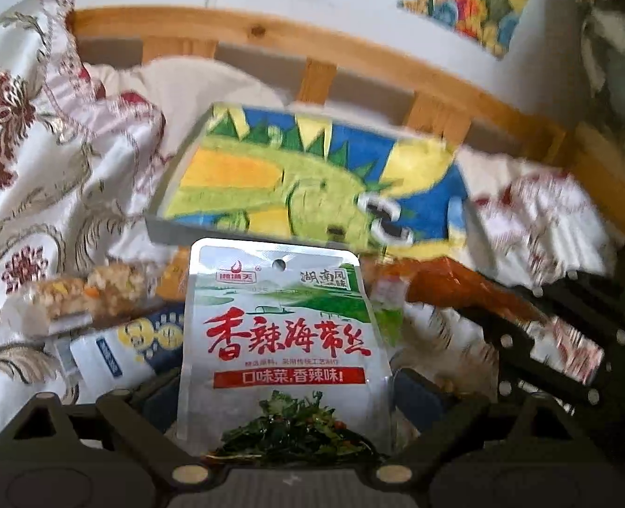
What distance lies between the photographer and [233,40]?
17.75 inches

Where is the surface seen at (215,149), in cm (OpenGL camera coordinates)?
(-12.4, 13.8, -42.4)

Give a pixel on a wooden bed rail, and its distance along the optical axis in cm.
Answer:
[337,57], 48.0 cm

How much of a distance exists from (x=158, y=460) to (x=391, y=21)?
0.655m

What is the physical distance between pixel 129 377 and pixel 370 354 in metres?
0.128

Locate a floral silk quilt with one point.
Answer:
[0,175]

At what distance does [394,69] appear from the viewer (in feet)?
1.622

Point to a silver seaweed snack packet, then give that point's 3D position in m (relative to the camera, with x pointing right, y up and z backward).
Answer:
[281,338], at (-0.014, -0.037, -0.151)

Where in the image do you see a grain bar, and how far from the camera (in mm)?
(88, 292), 178 mm

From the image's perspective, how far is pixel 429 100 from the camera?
53.0cm

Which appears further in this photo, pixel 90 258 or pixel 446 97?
pixel 446 97

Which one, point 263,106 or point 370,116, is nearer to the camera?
point 263,106

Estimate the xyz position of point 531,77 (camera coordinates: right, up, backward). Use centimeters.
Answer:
(45.5, 37.9, -54.7)

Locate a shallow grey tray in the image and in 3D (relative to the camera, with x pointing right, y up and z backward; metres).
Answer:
(163, 231), at (-0.136, 0.023, -0.298)

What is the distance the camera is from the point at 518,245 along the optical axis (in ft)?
1.366

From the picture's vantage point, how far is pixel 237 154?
0.426 meters

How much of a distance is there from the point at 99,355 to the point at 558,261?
50.5cm

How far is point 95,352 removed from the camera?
163mm

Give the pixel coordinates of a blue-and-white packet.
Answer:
(127, 348)

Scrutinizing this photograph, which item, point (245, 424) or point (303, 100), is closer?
point (245, 424)

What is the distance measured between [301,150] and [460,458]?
44.1cm

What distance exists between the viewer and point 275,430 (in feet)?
0.391

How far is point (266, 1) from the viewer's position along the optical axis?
1.525ft
